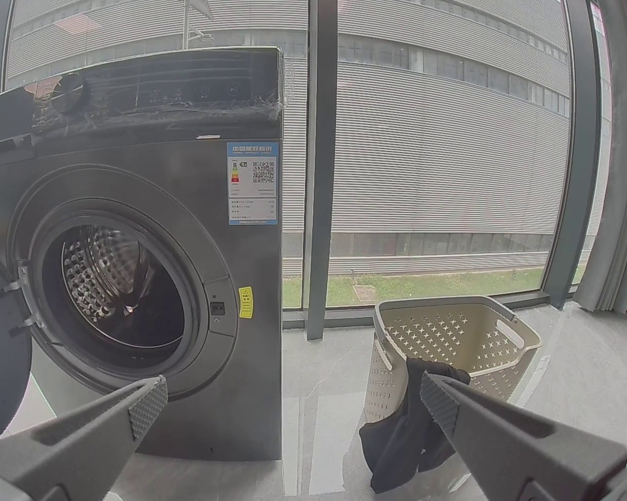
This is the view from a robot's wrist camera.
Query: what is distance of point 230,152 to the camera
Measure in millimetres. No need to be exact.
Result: 322 millimetres
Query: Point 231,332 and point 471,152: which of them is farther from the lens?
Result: point 471,152
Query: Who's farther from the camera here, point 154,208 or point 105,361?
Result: point 105,361
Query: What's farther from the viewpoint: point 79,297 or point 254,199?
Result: point 79,297
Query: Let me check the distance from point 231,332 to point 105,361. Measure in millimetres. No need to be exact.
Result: 281 millimetres
